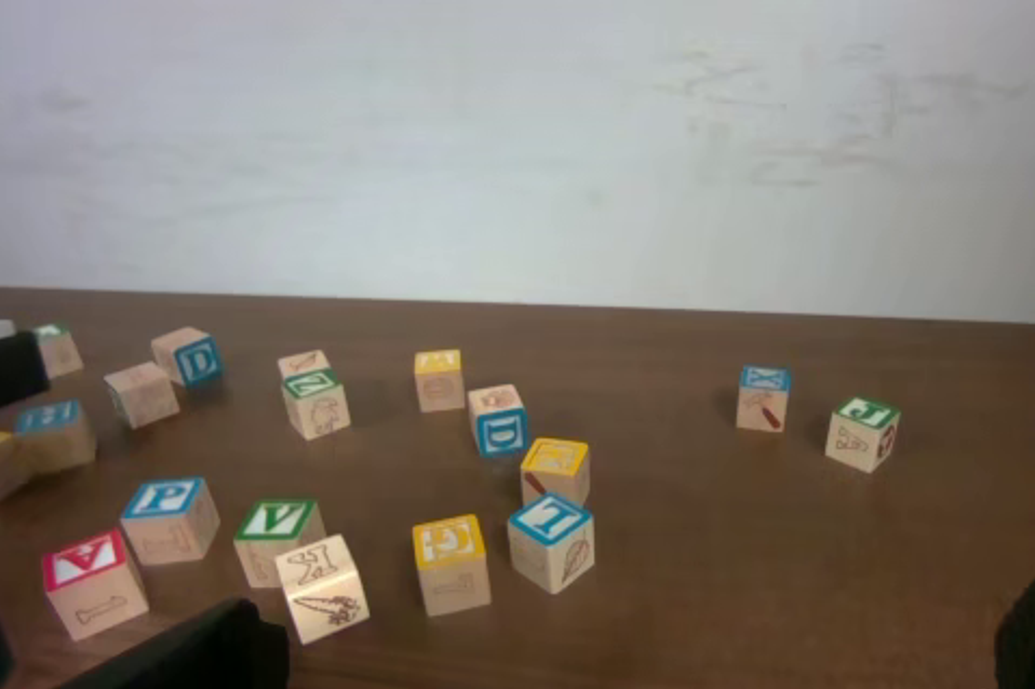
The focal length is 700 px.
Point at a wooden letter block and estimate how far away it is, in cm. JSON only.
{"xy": [91, 582], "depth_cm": 31.0}
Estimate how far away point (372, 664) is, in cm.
30.2
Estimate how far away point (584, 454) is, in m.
0.385
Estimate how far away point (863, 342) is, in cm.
58.3
